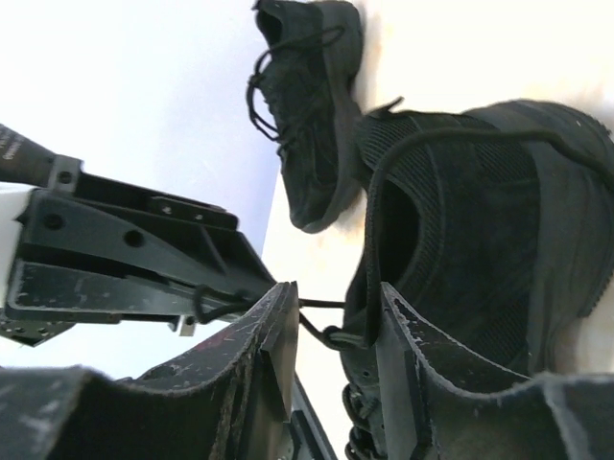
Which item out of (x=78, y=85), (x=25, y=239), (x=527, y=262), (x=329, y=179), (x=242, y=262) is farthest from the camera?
(x=78, y=85)

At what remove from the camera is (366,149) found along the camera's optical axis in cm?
16.7

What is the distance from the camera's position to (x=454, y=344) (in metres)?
0.09

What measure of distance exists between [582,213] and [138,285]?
0.20 meters

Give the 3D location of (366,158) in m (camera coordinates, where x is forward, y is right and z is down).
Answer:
(0.167, 0.024, -0.029)

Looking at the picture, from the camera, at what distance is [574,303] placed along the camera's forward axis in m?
0.17

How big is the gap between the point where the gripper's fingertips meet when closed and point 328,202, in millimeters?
269

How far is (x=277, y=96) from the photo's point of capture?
0.44m

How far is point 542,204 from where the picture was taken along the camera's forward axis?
155 millimetres

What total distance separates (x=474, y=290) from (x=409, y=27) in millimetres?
309

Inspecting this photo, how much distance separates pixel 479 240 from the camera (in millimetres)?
154

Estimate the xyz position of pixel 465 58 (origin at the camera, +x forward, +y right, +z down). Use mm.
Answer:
(295, 116, -126)

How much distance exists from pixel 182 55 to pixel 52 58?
18.8 cm

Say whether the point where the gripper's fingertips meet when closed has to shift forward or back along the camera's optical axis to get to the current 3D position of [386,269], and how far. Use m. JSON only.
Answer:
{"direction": "forward", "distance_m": 0.058}

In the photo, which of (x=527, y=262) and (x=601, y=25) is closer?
(x=527, y=262)

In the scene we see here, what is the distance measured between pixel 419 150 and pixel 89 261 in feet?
0.51

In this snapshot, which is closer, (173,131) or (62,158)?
(62,158)

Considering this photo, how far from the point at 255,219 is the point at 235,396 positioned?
0.76 m

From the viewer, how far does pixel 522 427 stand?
3.4 centimetres

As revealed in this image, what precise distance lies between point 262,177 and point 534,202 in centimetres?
67.3

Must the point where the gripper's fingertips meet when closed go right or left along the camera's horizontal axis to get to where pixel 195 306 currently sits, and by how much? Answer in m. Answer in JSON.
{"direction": "left", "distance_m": 0.059}

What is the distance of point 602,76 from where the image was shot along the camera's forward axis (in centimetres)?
19.1

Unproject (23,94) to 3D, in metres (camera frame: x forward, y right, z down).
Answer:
(0.664, -0.427, -0.206)

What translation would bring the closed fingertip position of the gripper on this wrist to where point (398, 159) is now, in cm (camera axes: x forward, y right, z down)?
(1.3, 2.7, -4.9)

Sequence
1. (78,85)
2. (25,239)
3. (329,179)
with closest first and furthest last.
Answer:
(25,239) < (329,179) < (78,85)

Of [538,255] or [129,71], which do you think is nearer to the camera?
[538,255]

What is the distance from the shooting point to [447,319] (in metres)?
0.15
